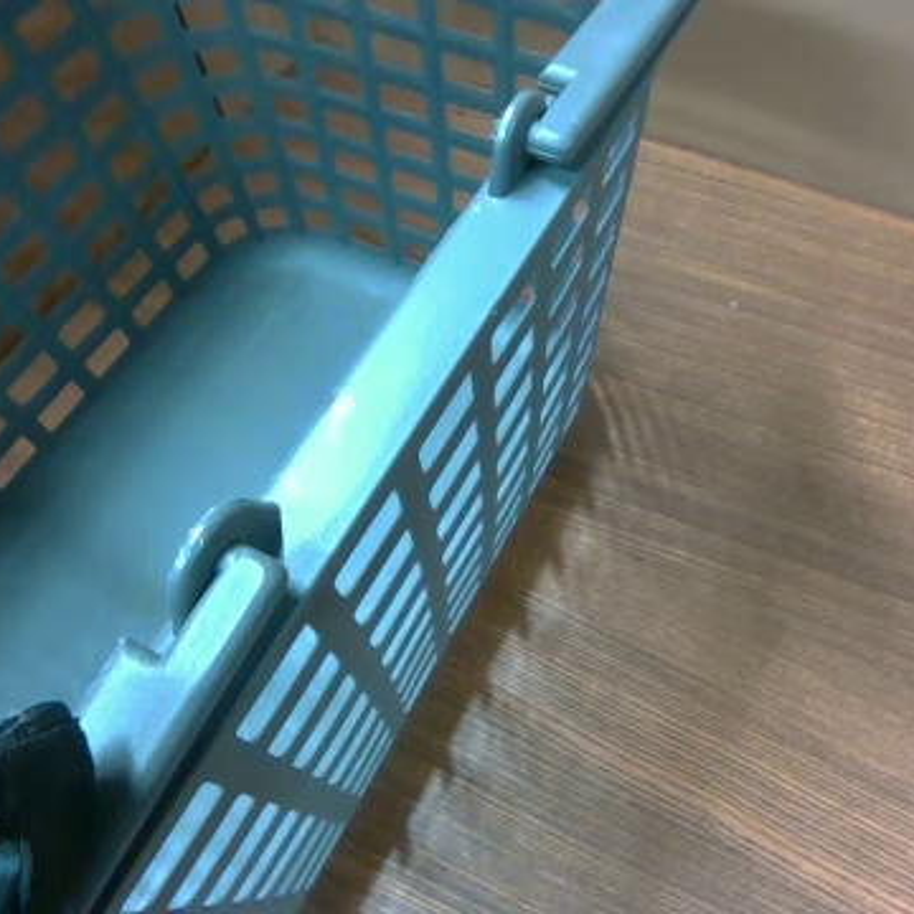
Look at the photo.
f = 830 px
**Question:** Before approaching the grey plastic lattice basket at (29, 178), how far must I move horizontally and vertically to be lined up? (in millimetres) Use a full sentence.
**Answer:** The horizontal and vertical correction to target the grey plastic lattice basket at (29, 178) is 210 millimetres to the left and 26 millimetres up.

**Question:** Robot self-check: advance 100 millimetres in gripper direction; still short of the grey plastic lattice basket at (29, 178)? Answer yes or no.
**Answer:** Yes

